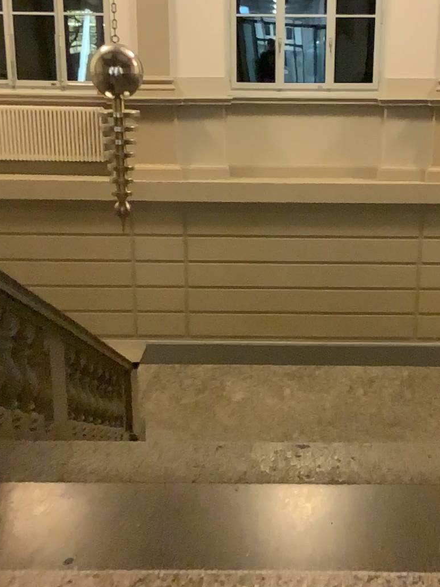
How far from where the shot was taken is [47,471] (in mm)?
3077

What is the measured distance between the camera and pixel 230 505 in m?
2.82

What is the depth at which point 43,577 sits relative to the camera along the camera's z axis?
2.46m

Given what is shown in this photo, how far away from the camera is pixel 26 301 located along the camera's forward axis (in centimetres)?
428

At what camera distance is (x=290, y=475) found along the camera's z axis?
2999 millimetres

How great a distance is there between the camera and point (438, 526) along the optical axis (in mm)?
2692

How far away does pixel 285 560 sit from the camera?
2569mm

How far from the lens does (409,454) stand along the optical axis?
3.22 metres

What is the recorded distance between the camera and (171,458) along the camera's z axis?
3197 millimetres
